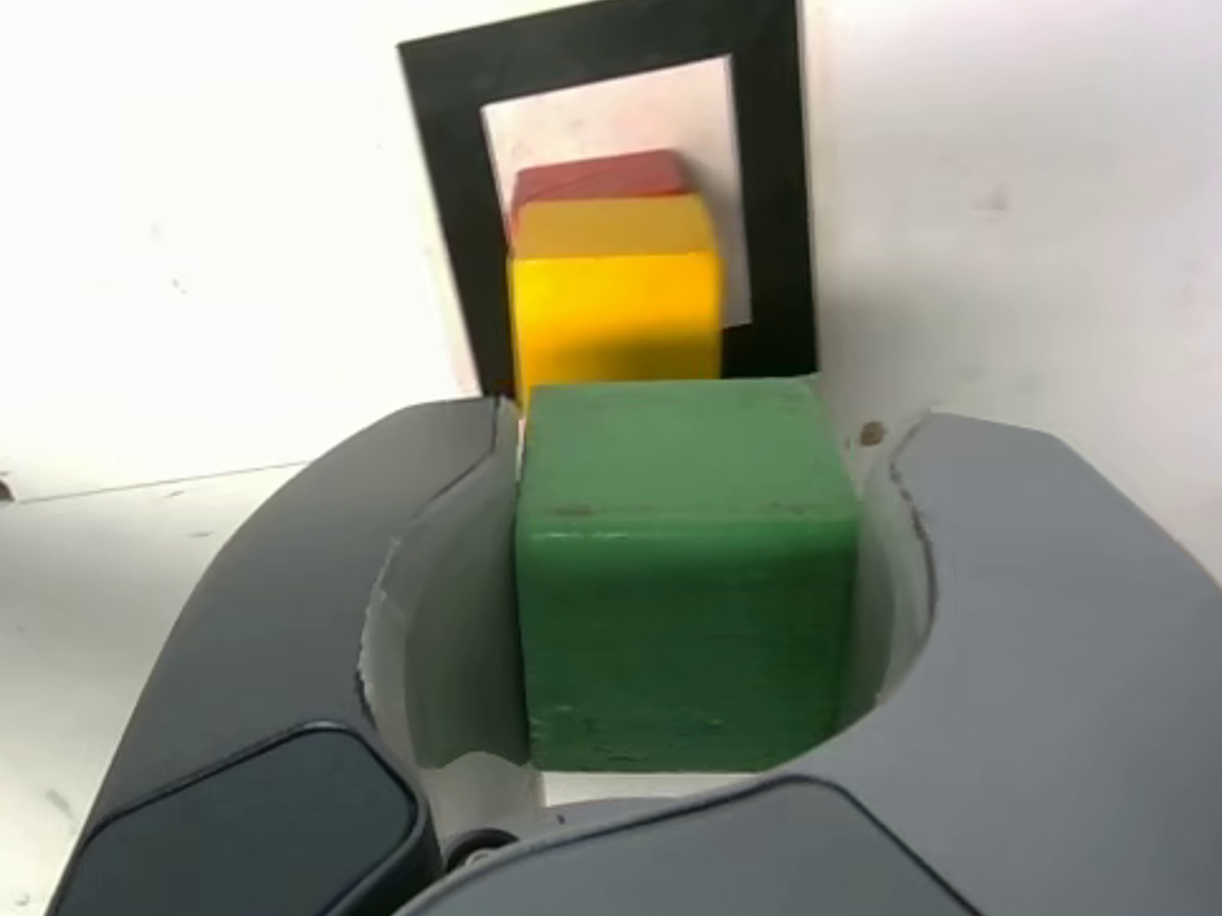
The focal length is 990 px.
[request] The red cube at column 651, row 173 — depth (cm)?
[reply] I'd estimate 23.6 centimeters.
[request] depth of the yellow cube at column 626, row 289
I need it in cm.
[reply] Maybe 18.7 centimeters.
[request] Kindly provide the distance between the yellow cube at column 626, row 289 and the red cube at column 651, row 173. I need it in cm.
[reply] Best guess: 6.3 centimeters.
